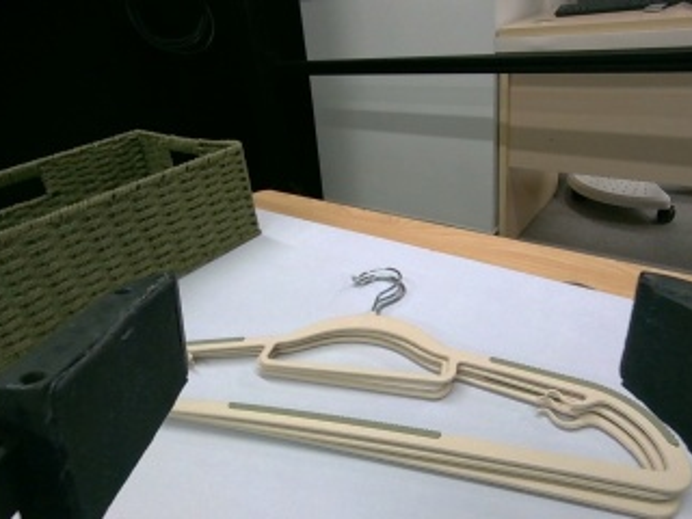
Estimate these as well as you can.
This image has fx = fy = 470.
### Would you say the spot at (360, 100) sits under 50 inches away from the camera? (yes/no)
No

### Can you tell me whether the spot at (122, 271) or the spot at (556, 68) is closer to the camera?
The spot at (122, 271)

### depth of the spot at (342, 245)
About 22.0 inches

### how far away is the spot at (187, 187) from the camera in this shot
About 20.5 inches

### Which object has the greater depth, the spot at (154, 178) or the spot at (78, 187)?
The spot at (78, 187)

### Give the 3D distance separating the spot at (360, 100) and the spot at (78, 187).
About 47.9 inches

